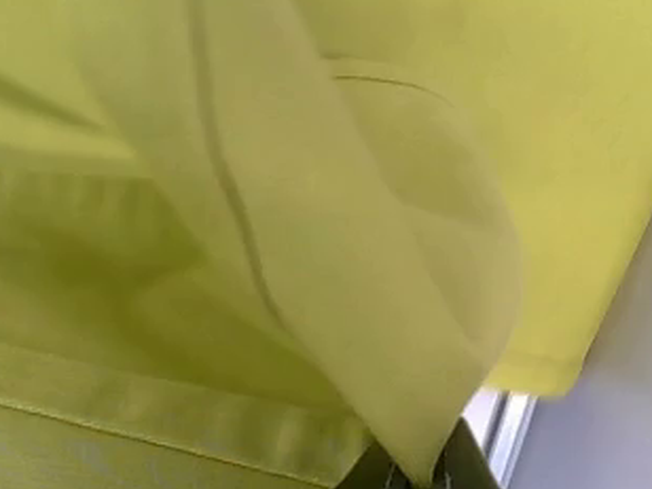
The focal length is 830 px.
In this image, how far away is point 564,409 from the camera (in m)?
0.368

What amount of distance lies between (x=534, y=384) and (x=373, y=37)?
0.158 m

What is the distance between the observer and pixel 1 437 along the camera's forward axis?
167mm

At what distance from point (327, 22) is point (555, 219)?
11.5 cm

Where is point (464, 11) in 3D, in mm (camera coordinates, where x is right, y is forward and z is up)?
(48, 291, 80)

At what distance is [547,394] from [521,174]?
10.2 cm

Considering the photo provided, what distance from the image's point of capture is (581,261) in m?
0.330

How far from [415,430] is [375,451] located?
10mm

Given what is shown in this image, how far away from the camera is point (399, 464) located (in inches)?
4.52

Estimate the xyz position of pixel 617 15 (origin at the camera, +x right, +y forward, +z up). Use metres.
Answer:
(0.106, 0.300, 0.084)

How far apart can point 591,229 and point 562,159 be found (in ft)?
0.110

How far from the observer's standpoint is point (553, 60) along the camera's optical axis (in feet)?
0.989

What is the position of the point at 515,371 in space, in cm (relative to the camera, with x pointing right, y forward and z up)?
(7.9, 33.9, -5.3)

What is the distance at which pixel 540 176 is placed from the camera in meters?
0.314

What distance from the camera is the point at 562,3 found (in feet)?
0.971

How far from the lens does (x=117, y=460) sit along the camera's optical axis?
16.3 cm

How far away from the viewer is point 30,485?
0.162 metres

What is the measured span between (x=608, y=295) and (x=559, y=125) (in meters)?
0.080
